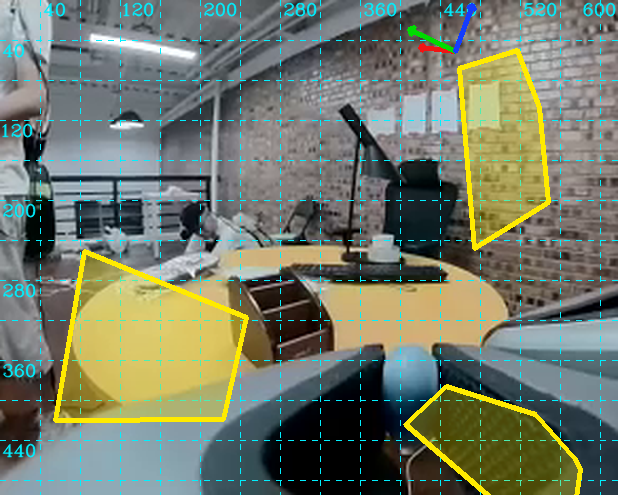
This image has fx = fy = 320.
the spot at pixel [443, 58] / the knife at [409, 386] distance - 239 cm
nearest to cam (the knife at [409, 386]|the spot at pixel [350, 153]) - The knife at [409, 386]
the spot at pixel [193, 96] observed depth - 506 cm
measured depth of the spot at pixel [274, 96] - 380 cm
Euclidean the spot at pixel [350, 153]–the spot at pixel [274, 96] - 167 cm
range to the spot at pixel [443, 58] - 185 cm
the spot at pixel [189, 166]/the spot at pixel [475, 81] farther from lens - The spot at pixel [189, 166]
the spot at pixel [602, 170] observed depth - 117 cm
